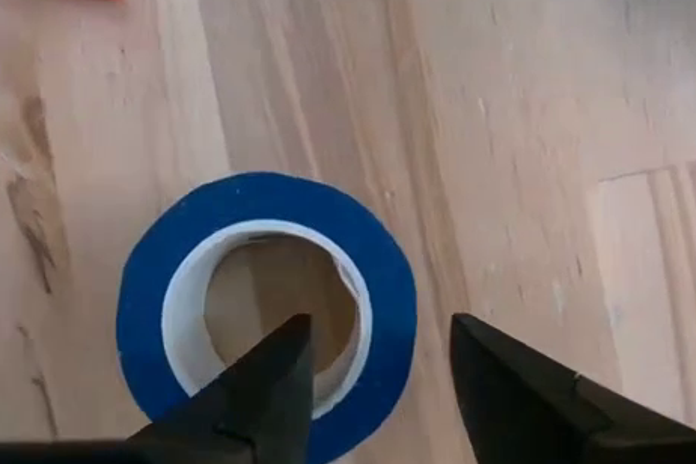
In this camera frame, the fingers aim at the blue tape roll once they move up.
The blue tape roll is positioned to the gripper's left.
